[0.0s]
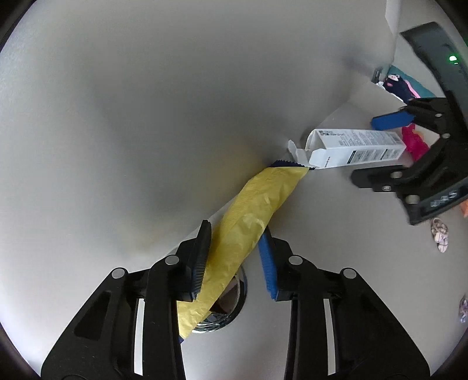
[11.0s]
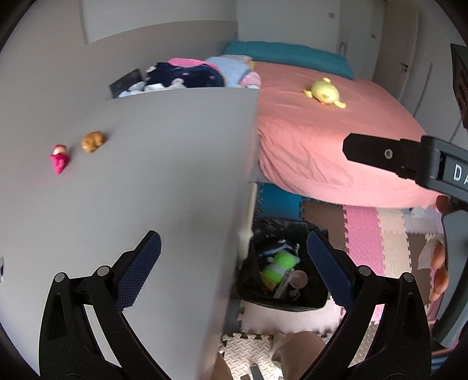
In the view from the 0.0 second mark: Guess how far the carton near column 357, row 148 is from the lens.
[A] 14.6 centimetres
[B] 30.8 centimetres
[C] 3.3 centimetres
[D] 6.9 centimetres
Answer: [A] 14.6 centimetres
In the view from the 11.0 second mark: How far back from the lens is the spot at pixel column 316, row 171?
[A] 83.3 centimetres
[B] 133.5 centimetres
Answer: [A] 83.3 centimetres
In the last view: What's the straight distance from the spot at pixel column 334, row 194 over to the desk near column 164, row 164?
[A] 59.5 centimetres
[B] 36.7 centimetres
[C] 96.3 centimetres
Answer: [C] 96.3 centimetres
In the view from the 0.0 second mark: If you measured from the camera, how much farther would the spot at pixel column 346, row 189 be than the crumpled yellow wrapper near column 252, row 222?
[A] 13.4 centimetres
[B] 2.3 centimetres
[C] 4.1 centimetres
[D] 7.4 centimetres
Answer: [C] 4.1 centimetres
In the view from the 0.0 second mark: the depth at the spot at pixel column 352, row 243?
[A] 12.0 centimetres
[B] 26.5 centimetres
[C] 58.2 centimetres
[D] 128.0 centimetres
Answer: [A] 12.0 centimetres
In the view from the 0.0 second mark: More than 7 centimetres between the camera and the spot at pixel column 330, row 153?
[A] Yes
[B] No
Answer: [A] Yes
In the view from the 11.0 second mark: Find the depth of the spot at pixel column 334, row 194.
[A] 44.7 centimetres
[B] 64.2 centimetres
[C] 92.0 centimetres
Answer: [C] 92.0 centimetres
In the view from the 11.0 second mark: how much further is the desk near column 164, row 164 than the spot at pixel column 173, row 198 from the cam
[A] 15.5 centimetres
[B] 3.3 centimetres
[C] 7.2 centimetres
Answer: [B] 3.3 centimetres
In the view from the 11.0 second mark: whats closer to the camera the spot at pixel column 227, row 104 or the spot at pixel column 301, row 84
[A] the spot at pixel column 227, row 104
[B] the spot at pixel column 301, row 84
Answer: [A] the spot at pixel column 227, row 104
